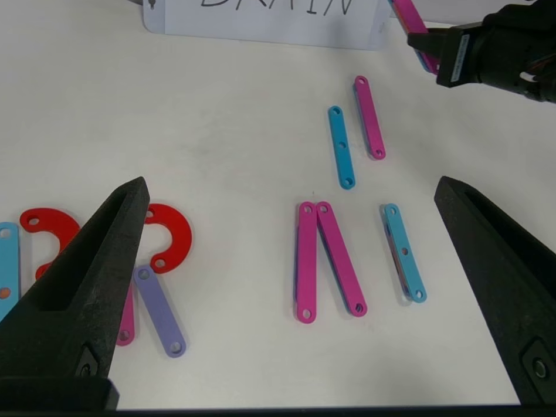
### Can you tell how far the point at (104, 348) is from the camera (inches)? Roughly is fine. Answer in JSON.
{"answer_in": 3}

### Depth to the point at (369, 265), please. Answer in inches. Roughly is fine. Answer in JSON.
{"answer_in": 17}

### Out of the point at (473, 121) and the point at (95, 129), which one is the farther away? Answer in JSON.
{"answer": "point at (473, 121)"}

### how far away is the point at (277, 272) from the camera in this shot
Answer in inches. Roughly is fine. Answer in JSON.
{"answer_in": 15}

### nearer the camera? the point at (533, 185) or the point at (413, 384)
Answer in JSON.
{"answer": "point at (413, 384)"}

### Distance between the point at (369, 265) and the point at (473, 121) please
Answer in inches. Roughly is fine. Answer in JSON.
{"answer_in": 13}

